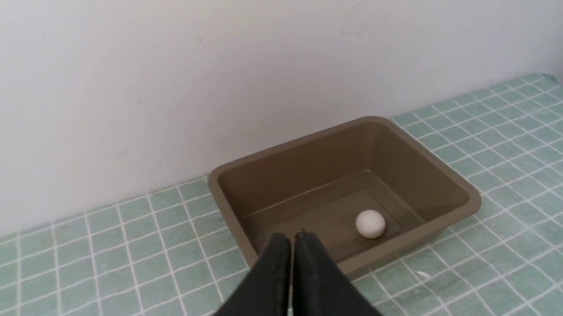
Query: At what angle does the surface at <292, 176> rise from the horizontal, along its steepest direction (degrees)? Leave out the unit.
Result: 86
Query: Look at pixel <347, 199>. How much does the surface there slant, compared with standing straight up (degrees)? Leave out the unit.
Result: 89
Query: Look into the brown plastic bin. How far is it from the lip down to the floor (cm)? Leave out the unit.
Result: 9
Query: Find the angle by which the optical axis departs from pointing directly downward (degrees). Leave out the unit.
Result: 51
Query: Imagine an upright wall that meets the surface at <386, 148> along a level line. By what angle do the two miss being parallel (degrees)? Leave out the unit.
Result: 6
